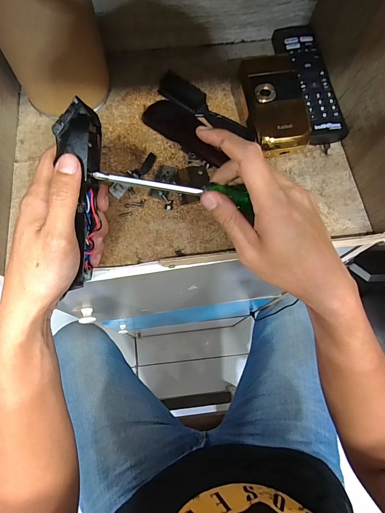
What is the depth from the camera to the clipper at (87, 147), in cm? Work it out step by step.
Opposite edges: (74, 97), (90, 276)
Physical span across the line of sight ≈ 16.1 cm
Span in the image = √((90 - 74)² + (276 - 97)²) = 180 px
Focal length ≈ 300 px
Depth = focal length × physical span / span in the image = 300 × 16.1 / 180 = 26.8 cm
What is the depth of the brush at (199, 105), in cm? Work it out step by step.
Opposite edges: (160, 79), (254, 140)
Physical span across the line of sight ≈ 13.2 cm
Span in the image = √((254 - 160)² + (140 - 79)²) = 112 px
Depth = focal length × physical span / span in the image = 300 × 13.2 / 112 = 35.4 cm
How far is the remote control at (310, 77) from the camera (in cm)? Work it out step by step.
Opposite edges: (288, 26), (330, 144)
Physical span across the line of sight ≈ 15.3 cm
Span in the image = √((330 - 288)² + (144 - 26)²) = 125 px
Depth = focal length × physical span / span in the image = 300 × 15.3 / 125 = 36.7 cm
